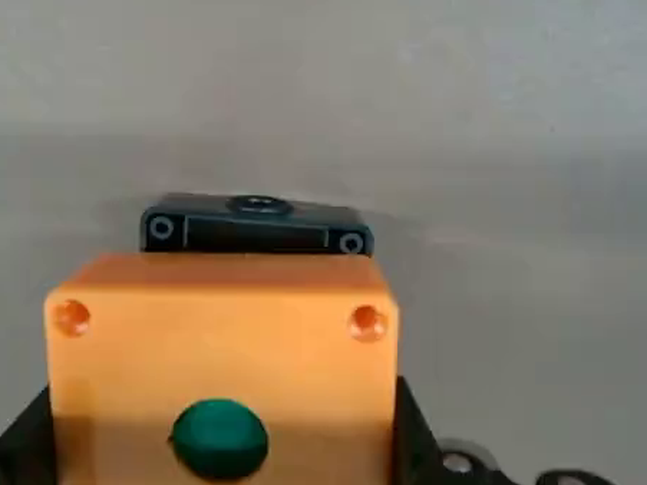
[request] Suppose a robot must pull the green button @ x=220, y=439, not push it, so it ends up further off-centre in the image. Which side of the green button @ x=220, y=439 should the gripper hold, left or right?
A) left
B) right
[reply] A
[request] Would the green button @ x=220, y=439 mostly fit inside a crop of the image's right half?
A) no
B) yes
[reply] A
